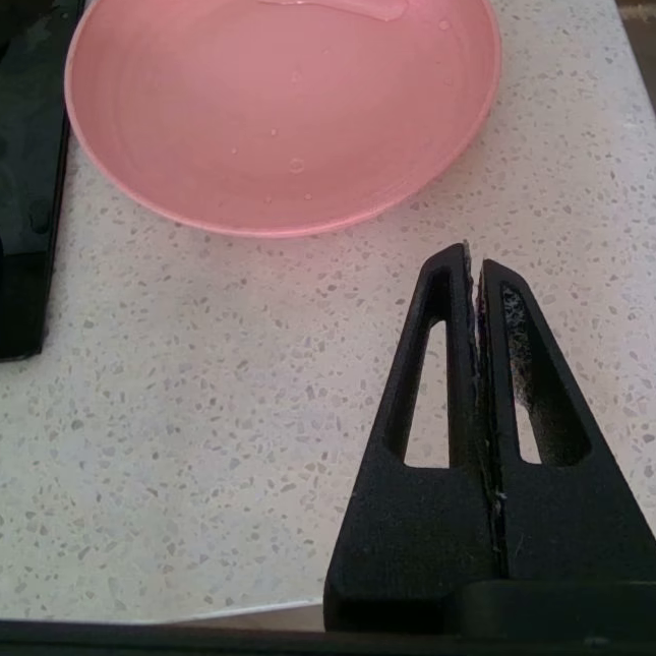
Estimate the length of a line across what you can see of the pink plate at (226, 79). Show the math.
Real size ≈ 20.3 cm
Edges: (66, 79), (497, 79)
Size in the image = 497 - 66 = 431 px
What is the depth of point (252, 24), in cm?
36.0
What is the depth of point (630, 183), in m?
0.314
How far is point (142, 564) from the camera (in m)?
0.241
